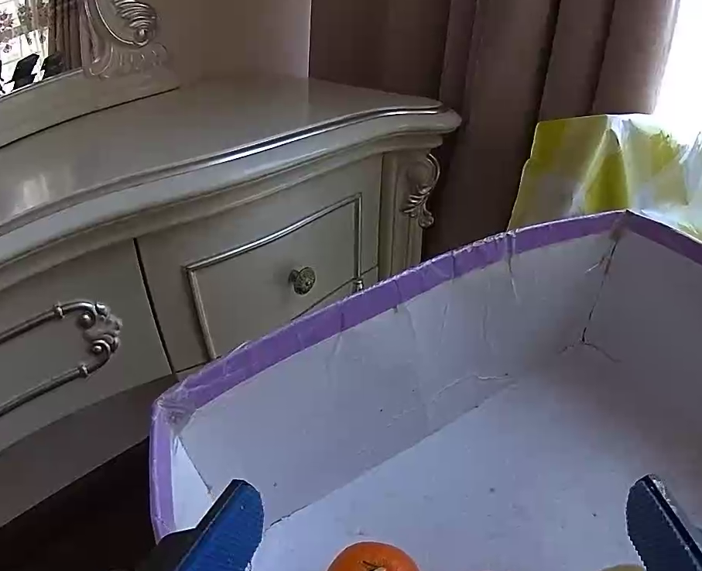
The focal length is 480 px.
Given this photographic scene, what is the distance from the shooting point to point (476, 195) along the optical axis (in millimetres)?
553

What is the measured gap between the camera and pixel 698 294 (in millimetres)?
251

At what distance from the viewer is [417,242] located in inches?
23.83

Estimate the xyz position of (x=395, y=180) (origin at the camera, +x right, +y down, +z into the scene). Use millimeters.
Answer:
(49, -123, 547)

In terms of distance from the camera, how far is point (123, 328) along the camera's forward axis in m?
0.40

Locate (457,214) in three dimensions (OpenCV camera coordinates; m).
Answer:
(0.129, -0.089, 0.581)

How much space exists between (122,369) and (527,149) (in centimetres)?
48.5

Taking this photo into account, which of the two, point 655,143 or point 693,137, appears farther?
point 693,137

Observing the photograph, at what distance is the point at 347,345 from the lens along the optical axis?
0.685ft

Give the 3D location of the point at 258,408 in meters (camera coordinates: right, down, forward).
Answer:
(-0.039, 0.049, 0.189)

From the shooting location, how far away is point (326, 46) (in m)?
0.79

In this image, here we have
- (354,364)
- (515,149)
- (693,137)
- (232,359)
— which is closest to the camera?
(232,359)

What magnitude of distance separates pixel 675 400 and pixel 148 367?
0.46 metres

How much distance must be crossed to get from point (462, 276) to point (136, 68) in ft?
2.22

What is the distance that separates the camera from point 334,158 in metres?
0.45

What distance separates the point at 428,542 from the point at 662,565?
170mm

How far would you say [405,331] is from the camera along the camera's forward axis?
0.745 feet

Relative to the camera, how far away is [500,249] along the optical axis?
0.804 ft

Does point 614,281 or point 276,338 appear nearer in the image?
point 276,338

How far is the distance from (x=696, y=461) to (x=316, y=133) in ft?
1.32

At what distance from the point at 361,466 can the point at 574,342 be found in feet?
0.64

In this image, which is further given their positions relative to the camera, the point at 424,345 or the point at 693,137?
the point at 693,137

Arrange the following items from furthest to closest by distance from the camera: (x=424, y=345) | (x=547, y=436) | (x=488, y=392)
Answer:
(x=488, y=392) > (x=547, y=436) > (x=424, y=345)
